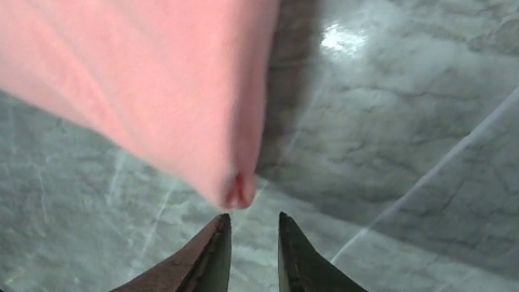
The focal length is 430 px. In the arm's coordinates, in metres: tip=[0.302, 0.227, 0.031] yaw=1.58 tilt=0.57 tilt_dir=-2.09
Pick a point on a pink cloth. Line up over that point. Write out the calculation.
Pink cloth: at (128, 24)
Spot straight below the gripper: (279, 195)
Error right in the picture ~ -0.034 m
Error up in the picture ~ 0.067 m
Picture right, in the arm's axes = (cos(yaw), sin(yaw)) = (cos(1.58), sin(1.58)) = (-0.009, 1.000)
Picture up, in the arm's axes = (-sin(yaw), cos(yaw)) = (-1.000, -0.009)
Move = error right * picture right + error up * picture up = -0.034 * (-0.009, 1.000) + 0.067 * (-1.000, -0.009) = (-0.067, -0.035) m
Goal = tip + move = (0.302, 0.227) + (-0.067, -0.035) = (0.235, 0.192) m
Length of the move = sqrt((-0.067)**2 + (-0.035)**2) = 0.076 m
Already lined up (within 0.02 m)? 0.076 >= 0.02, so no
